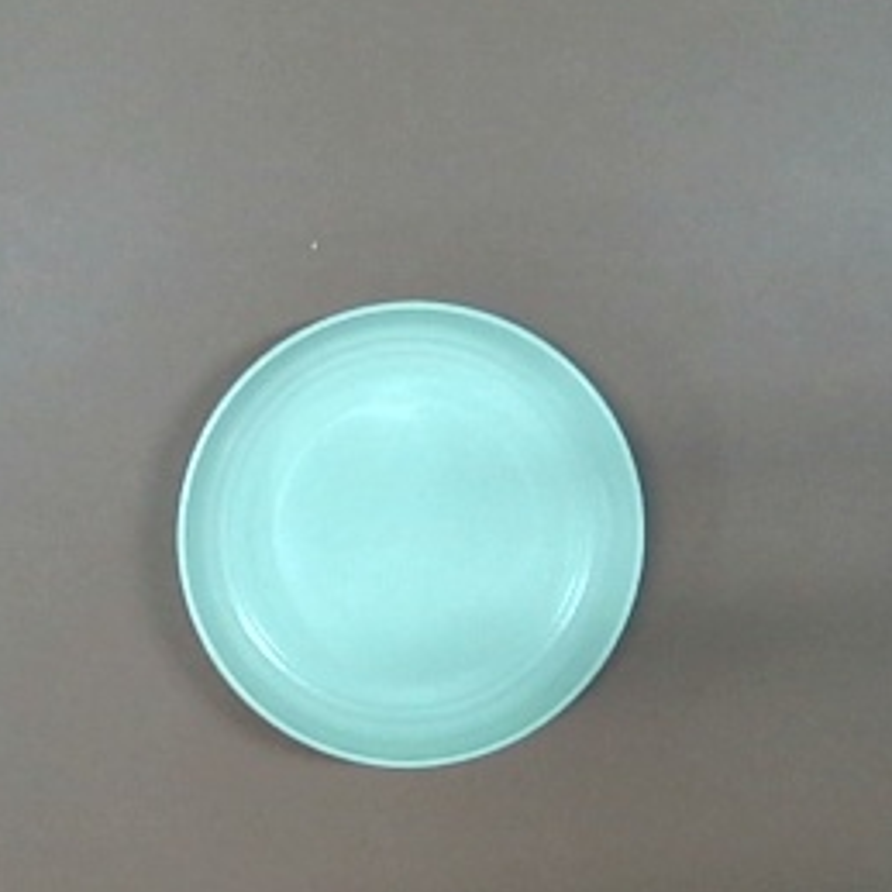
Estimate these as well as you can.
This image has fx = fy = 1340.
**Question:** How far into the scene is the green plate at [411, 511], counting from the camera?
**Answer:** It's about 53.1 centimetres away.

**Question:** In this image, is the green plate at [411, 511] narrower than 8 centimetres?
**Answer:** Nope.

